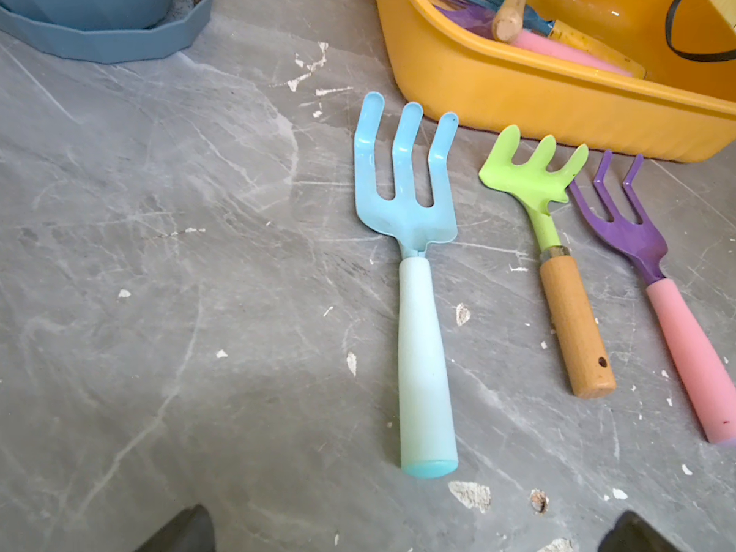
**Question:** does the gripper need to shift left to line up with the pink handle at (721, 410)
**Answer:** No.

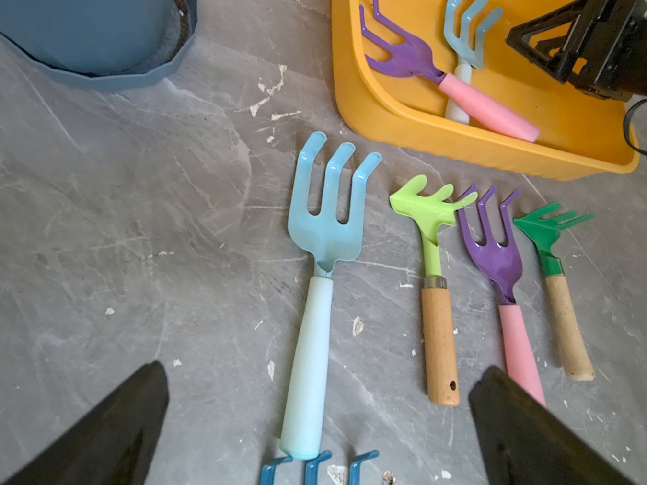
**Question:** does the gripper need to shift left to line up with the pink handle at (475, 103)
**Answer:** No.

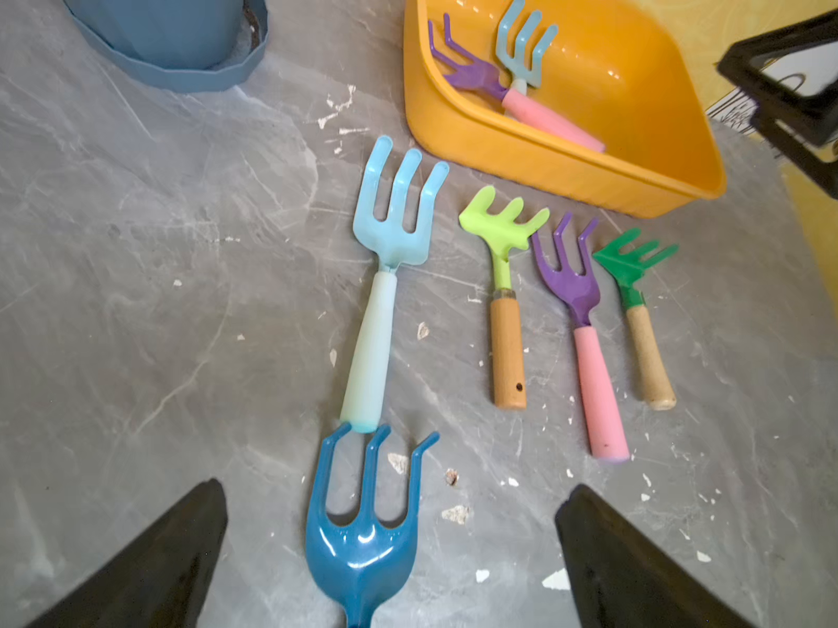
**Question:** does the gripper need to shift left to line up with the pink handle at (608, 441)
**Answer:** No.

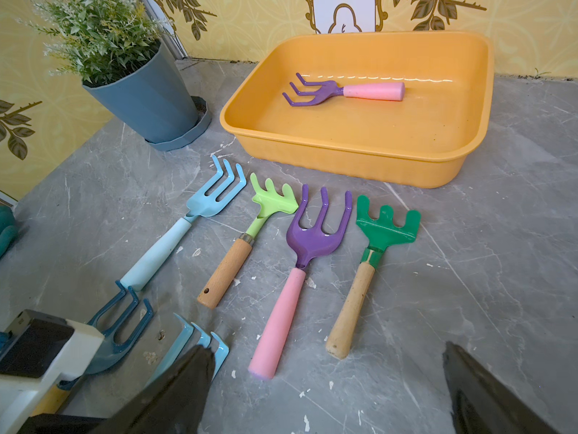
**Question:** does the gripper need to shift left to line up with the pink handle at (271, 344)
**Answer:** Yes.

